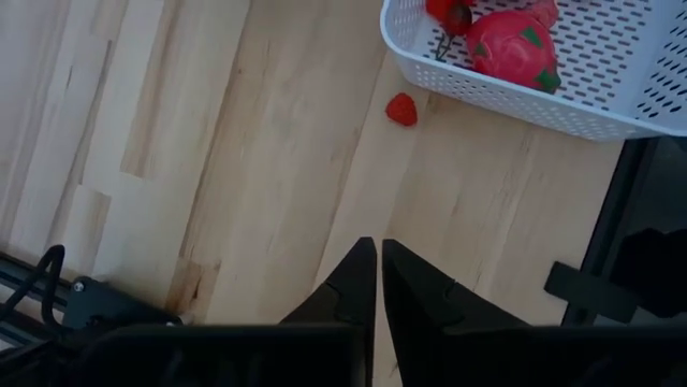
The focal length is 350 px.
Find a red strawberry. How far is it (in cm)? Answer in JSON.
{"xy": [402, 112], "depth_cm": 28.5}
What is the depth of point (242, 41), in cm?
32.7
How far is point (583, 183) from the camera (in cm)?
26.9
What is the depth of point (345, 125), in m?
0.307
